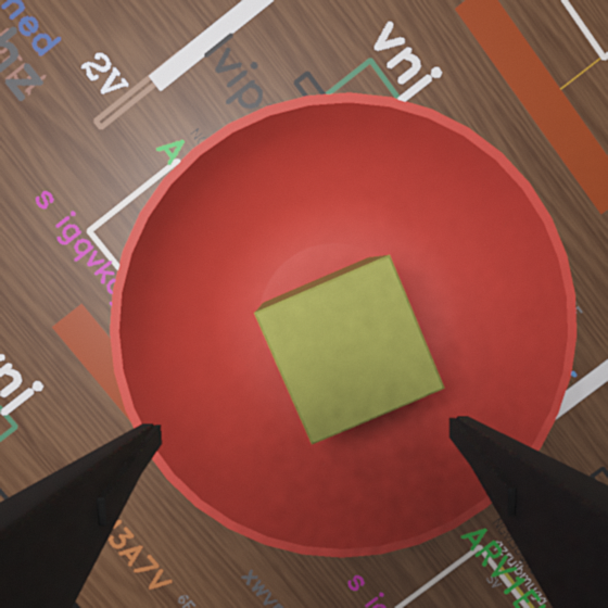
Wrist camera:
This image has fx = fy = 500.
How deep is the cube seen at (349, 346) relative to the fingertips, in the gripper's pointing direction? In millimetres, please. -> ~40 millimeters
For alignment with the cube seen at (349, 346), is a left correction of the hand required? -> no
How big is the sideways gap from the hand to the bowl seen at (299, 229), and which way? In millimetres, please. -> left 2 millimeters
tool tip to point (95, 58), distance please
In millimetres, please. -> ~180 millimeters
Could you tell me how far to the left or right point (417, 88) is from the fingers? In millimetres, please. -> right 48 millimeters
